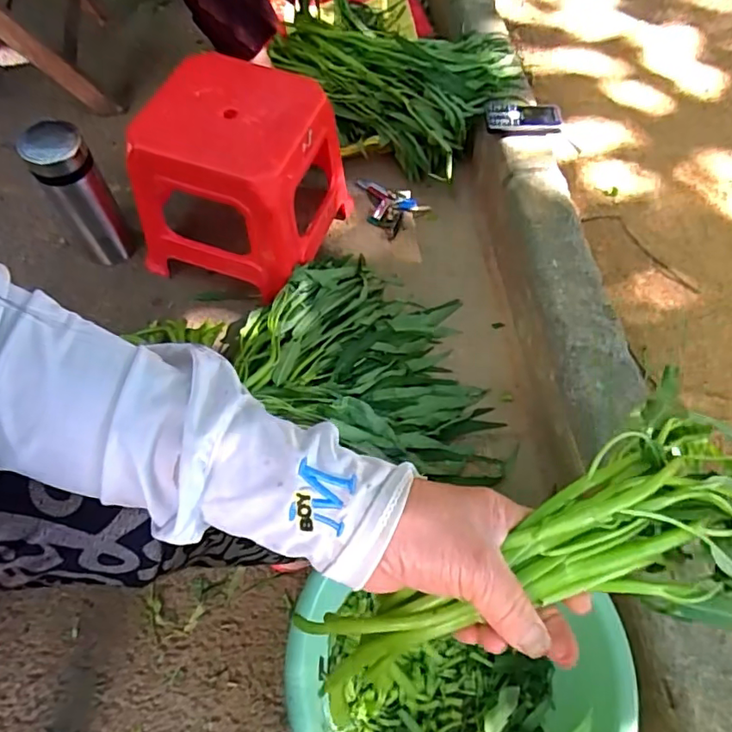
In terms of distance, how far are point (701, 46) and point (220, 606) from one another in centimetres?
136.1

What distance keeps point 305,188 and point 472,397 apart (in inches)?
20.60

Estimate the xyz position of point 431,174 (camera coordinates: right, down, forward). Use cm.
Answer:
(11.8, -34.7, 99.9)

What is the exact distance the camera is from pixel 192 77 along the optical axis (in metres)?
0.760

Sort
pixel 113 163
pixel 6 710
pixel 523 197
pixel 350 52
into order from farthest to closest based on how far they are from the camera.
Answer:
1. pixel 113 163
2. pixel 350 52
3. pixel 523 197
4. pixel 6 710

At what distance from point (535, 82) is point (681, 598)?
3.376 ft

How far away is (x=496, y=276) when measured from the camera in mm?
956

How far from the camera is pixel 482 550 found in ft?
0.841

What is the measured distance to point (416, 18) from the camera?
3.912ft

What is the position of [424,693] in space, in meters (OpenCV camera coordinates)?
(0.065, 0.362, 0.610)

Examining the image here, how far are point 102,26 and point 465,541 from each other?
137.9cm

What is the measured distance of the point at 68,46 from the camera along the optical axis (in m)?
1.137

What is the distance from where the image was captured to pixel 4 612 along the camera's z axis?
2.202 ft

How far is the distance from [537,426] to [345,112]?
65.0 cm

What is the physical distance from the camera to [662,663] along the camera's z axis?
21.71 inches

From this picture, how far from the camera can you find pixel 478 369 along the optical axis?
84.8cm

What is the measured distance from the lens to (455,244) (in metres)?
0.983

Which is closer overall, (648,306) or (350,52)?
(648,306)

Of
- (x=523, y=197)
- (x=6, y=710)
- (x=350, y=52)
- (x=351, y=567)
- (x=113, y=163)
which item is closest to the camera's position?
(x=351, y=567)

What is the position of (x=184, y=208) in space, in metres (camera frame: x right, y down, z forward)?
(-0.314, -0.272, 0.956)

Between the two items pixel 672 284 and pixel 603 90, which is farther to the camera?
pixel 603 90

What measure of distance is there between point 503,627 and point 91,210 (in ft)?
2.683

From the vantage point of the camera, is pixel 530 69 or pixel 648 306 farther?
pixel 530 69
